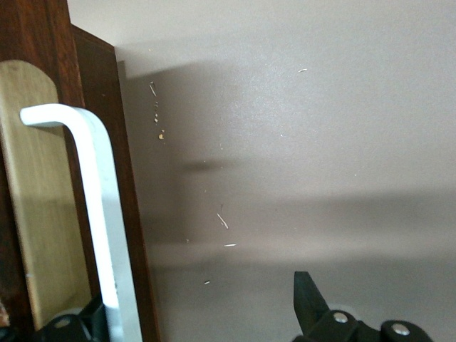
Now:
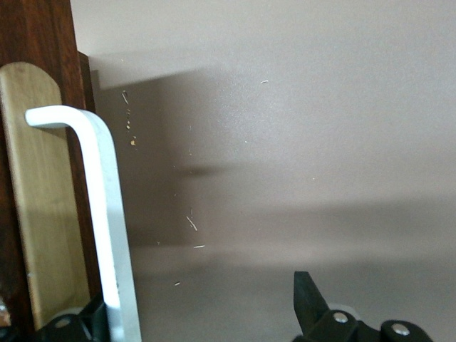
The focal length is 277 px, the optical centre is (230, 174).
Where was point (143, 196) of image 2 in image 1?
[171, 192]
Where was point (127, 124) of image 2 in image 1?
[155, 117]
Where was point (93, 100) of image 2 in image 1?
[120, 93]
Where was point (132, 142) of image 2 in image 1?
[161, 136]
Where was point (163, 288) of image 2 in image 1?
[191, 286]
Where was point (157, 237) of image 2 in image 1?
[186, 234]
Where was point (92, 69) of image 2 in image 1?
[118, 60]
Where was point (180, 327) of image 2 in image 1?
[209, 326]
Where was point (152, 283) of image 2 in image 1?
[180, 281]
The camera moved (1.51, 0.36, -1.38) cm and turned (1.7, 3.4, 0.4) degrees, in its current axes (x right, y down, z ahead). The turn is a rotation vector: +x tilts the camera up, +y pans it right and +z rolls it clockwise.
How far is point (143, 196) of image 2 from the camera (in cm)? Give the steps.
Match in image 1: (171, 192)
Lens distortion: small
Corrected for the turn = (171, 192) rotated by (-1.7, -3.4, -0.4) degrees = (154, 201)
Disparity in x = 154 − 143 = 11 px
Pixels from centre = 154 − 230 = -76 px
Depth = (focal length × move right − pixels from centre × move ahead) ÷ disparity = (277 × 1.51 − (-76) × (-1.38)) ÷ 11 = (418.27 − 104.88) ÷ 11 = 313.39 ÷ 11 = 28.5 cm
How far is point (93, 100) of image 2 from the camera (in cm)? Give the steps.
Match in image 1: (120, 93)
Lens distortion: small
Corrected for the turn = (120, 93) rotated by (-1.7, -3.4, -0.4) degrees = (101, 101)
Disparity in x = 101 − 93 = 8 px, too small to triangulate
Estimated depth ≈ 28.4 cm
